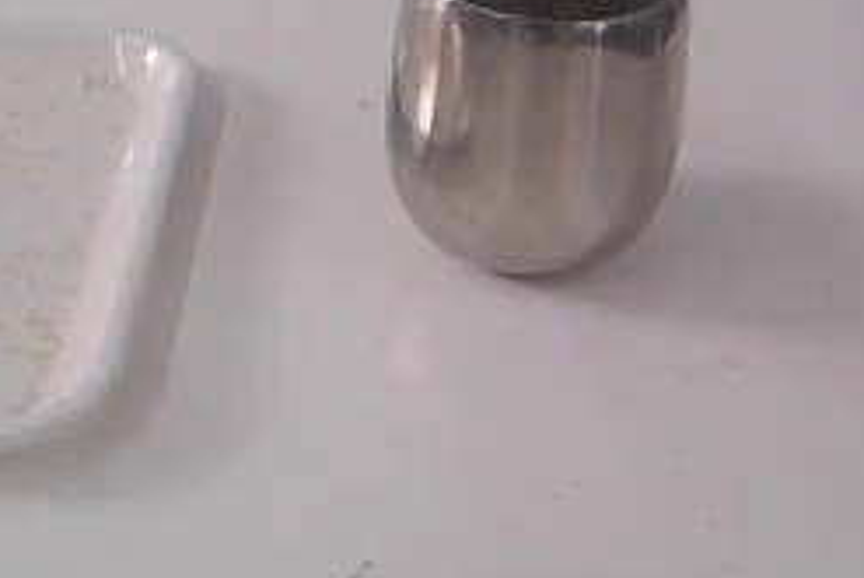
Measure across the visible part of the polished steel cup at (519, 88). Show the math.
Physical span: about 7.2 cm
Edges: (392, 76), (681, 105)
Apparent span = sqrt((681 - 392)^2 + (105 - 76)^2) = 290 px
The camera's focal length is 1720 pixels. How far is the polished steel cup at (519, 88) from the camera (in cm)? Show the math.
Distance from the camera = focal length * physical span / apparent span = 1720 * 7.2 / 290 = 42.7 cm
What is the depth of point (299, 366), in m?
0.42
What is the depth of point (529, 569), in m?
0.36
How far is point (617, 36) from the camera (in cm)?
40.1
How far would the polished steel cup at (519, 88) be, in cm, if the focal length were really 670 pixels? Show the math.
Distance from the camera = focal length * physical span / apparent span = 670 * 7.2 / 290 = 16.6 cm
